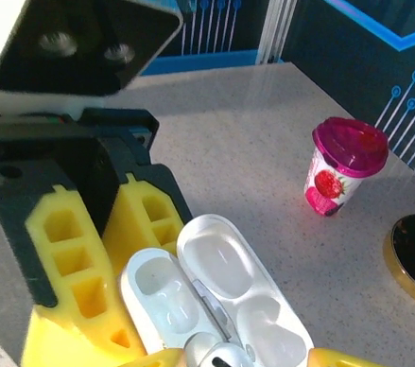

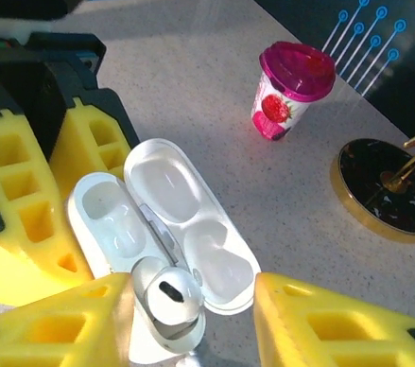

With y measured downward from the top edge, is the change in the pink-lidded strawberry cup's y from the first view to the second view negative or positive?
Negative
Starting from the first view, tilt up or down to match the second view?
Down
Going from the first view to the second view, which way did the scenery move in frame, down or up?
Up
